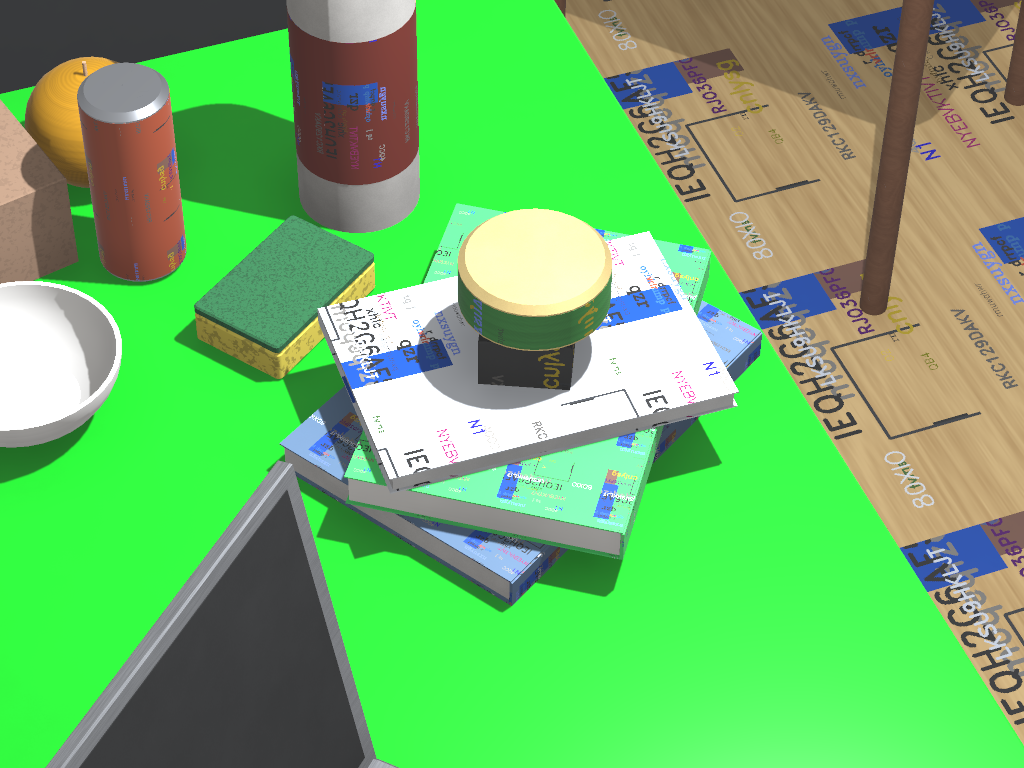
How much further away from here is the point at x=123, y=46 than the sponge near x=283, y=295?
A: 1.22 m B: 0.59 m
B
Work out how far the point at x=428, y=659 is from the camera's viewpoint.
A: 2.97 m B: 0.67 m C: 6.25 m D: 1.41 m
D
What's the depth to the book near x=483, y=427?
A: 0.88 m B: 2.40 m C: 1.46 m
C
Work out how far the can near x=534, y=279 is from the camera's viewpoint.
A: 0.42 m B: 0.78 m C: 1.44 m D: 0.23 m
C
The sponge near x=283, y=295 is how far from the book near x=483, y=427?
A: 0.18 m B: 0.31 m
A
